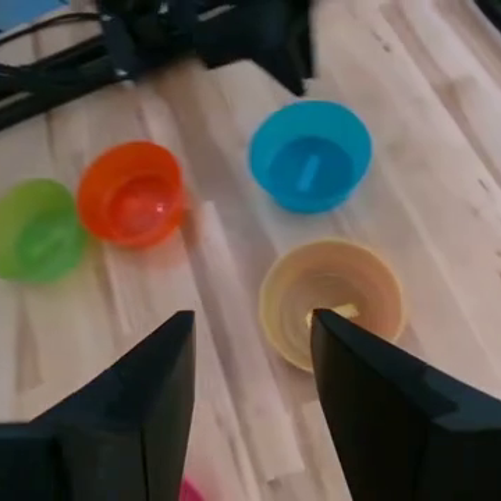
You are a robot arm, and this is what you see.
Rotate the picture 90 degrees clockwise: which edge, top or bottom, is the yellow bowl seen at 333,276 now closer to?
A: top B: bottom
B
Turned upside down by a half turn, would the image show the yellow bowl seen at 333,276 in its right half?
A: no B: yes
A
